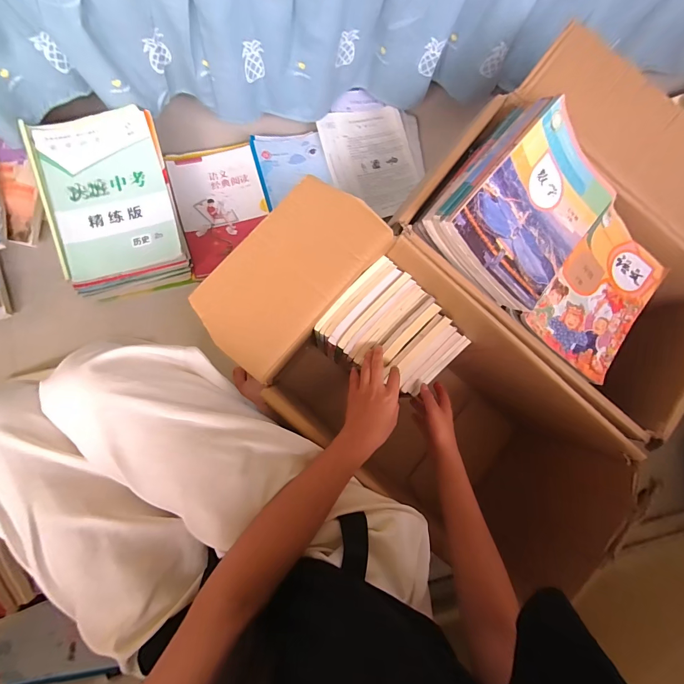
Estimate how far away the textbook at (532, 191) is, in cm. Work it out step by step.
Edge pixels: (562, 97), (524, 311)
Real size ≈ 32.8 cm
Size in the image = √((562 − 524)² + (311 − 97)²) = 217 px
Focal length ≈ 340 px
Depth = focal length × real size ÷ size in the image = 340 × 32.8 ÷ 217 = 51.4 cm
